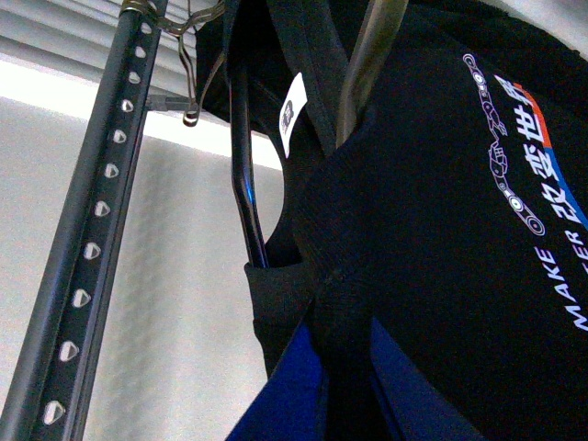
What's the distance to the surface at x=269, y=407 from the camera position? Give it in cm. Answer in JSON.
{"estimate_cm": 6.1}

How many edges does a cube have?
A cube has 12 edges.

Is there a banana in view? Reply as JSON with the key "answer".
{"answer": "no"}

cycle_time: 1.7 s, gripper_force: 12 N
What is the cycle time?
1.7 s

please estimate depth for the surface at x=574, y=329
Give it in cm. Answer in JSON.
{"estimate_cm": 22.9}

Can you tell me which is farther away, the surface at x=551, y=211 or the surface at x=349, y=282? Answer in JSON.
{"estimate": "surface at x=551, y=211"}

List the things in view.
Black printed garment, hanger, metal hook, dark strip with holes, pale wall

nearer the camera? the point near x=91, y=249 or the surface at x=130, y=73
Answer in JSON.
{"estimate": "point near x=91, y=249"}

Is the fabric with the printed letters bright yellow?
No, the fabric with the printed letters is black.

